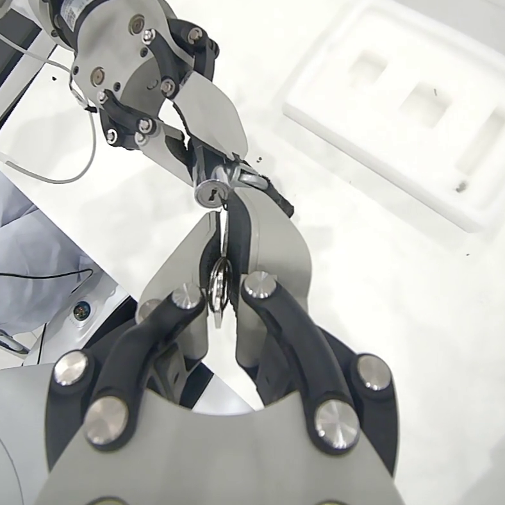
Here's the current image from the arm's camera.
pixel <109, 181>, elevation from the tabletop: 0 in
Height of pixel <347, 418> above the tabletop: 15 in
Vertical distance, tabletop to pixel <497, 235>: 0 in
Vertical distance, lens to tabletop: 18 in
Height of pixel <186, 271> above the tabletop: 14 in
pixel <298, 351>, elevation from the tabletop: 15 in
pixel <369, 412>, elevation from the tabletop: 15 in
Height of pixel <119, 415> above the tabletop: 16 in
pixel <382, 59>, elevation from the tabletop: 1 in
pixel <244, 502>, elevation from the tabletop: 16 in
